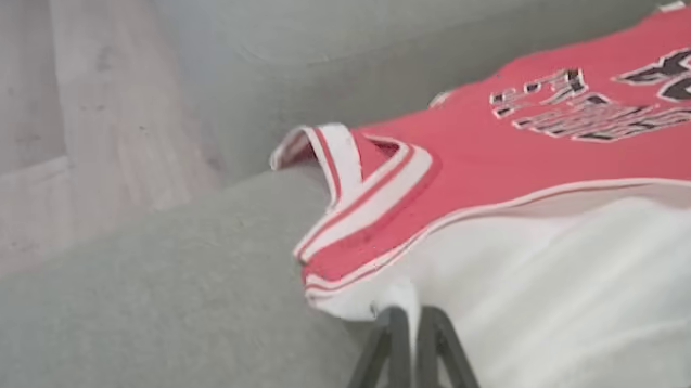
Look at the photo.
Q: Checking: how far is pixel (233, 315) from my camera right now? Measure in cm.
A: 22.6 centimeters
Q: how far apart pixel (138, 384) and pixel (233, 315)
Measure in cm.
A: 4.5 centimeters
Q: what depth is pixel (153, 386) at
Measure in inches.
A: 8.0 inches
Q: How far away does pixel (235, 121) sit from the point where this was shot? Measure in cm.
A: 57.3 centimeters
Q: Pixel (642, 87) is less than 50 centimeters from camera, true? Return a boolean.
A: True
